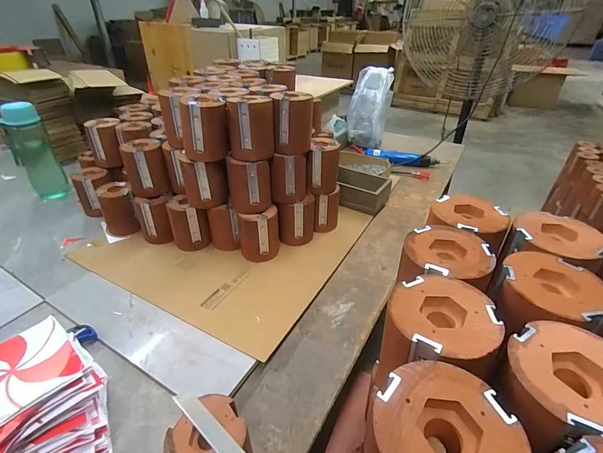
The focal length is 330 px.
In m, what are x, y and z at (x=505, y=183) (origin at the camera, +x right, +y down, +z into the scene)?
(1.419, -0.298, 2.282)

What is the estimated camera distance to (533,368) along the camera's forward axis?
0.209 metres

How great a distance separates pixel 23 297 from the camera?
22.81 inches

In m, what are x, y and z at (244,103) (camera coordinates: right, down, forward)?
(-0.095, -0.205, 0.542)

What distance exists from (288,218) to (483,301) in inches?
18.21

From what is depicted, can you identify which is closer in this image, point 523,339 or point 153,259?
point 523,339

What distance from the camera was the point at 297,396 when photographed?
17.79 inches

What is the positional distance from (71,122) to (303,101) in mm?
845

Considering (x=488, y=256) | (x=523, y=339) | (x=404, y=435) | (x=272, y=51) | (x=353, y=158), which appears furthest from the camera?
(x=272, y=51)

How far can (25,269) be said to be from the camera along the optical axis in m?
0.645

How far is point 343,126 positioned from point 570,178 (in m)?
0.935

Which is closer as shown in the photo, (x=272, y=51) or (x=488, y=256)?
(x=488, y=256)

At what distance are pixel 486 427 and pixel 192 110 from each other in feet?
1.781

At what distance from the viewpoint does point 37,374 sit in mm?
342

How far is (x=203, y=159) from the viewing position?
590 millimetres

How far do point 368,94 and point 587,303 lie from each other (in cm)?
97.5

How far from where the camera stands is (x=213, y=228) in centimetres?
68.4

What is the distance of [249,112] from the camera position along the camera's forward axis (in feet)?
1.801

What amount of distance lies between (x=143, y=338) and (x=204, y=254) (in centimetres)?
22.2

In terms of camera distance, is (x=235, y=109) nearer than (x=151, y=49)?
Yes

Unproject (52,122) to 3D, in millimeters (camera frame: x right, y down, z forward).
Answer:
(-732, -306, 961)

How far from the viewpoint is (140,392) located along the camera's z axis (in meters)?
0.444

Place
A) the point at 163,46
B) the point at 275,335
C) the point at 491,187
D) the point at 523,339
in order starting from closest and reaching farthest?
the point at 523,339 < the point at 275,335 < the point at 163,46 < the point at 491,187
